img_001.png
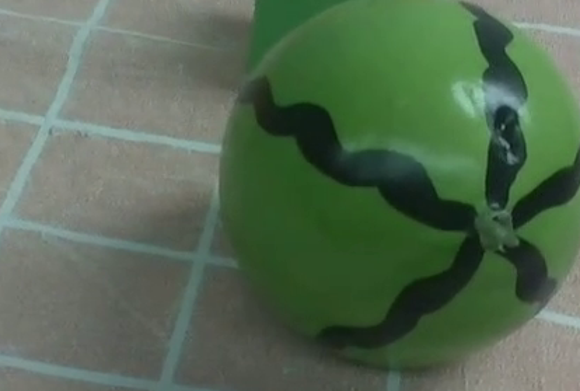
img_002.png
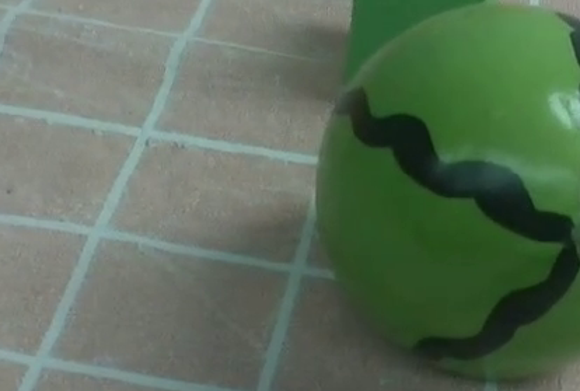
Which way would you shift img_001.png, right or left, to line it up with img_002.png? Right
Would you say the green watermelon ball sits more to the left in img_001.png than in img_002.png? Yes
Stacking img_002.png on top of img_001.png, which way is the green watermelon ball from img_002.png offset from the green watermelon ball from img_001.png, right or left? Right
